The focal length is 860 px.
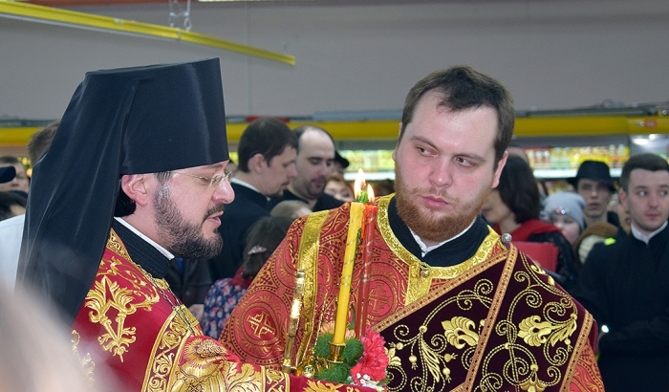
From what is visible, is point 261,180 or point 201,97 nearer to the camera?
point 201,97

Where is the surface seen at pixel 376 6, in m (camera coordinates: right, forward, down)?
(0.60, 12.42, -2.73)

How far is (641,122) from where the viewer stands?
8.80 meters

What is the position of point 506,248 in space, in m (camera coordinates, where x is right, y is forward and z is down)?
(0.45, 2.29, 0.14)

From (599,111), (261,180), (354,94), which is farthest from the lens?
(354,94)

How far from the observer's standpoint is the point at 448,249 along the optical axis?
2270mm

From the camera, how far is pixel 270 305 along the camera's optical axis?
2.16m

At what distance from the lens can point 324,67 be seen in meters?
12.5

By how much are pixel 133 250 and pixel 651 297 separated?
275 centimetres

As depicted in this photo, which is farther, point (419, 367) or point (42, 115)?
point (42, 115)

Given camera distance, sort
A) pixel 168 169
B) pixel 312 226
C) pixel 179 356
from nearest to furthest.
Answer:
pixel 179 356, pixel 168 169, pixel 312 226

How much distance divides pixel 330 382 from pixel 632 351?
2548 mm

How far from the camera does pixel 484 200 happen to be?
89.1 inches

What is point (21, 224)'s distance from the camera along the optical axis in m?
2.88

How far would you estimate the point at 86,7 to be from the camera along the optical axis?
12.1 meters

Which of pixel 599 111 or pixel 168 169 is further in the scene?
pixel 599 111

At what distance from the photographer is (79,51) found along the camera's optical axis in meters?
12.5

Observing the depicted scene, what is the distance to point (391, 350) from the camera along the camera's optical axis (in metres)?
2.12

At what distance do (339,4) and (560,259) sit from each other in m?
8.75

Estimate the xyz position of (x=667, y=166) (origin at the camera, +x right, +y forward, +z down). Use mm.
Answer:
(1654, 4285, -145)

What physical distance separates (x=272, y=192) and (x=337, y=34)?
26.4 ft

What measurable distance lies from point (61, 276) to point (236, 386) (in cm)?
38

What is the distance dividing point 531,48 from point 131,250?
10977 millimetres
